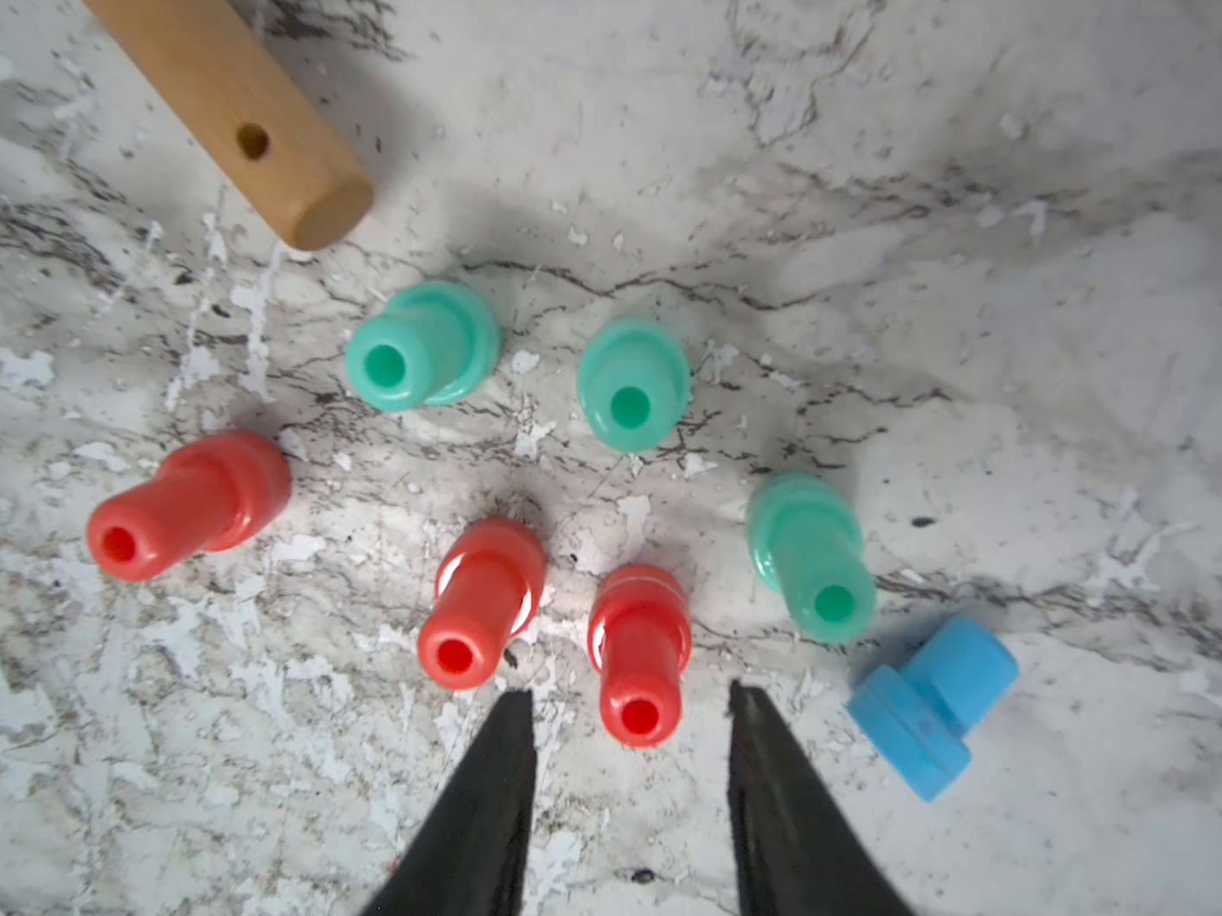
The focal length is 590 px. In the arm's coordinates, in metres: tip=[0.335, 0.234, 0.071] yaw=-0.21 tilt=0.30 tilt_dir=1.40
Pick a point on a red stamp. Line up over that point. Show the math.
Red stamp: pixel (639, 653)
Where the gripper would land: (622, 568)
Offset right in the image ≈ 0.004 m
Offset up in the image ≈ -0.007 m
Image right, in the arm's axes = (cos(yaw), sin(yaw)) = (cos(-0.21), sin(-0.21)) = (0.978, -0.208)
Image up, in the arm's axes = (-sin(yaw), cos(yaw)) = (0.208, 0.978)
Move = offset right * image right + offset up * image up = 0.004 * (0.978, -0.208) + (-0.007) * (0.208, 0.978) = (0.002, -0.008) m
Goal = tip + move = (0.335, 0.234) + (0.002, -0.008) = (0.337, 0.226) m
Distance to move = sqrt(0.002^2 + (-0.008)^2) = 0.008 m
Already lined up (within 0.02 m)? 0.008 < 0.02, so yes
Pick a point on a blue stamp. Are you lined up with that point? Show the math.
Blue stamp: pixel (935, 705)
Where the gripper would land: (622, 568)
Offset right in the image ≈ 0.076 m
Offset up in the image ≈ -0.026 m
Image right, in the arm's axes = (cos(yaw), sin(yaw)) = (cos(-0.21), sin(-0.21)) = (0.978, -0.208)
Image up, in the arm's axes = (-sin(yaw), cos(yaw)) = (0.208, 0.978)
Move = offset right * image right + offset up * image up = 0.076 * (0.978, -0.208) + (-0.026) * (0.208, 0.978) = (0.069, -0.041) m
Goal = tip + move = (0.335, 0.234) + (0.069, -0.041) = (0.404, 0.193) m
Distance to move = sqrt(0.069^2 + (-0.041)^2) = 0.080 m
Lined up (within 0.02 m)? 0.080 >= 0.02, so no
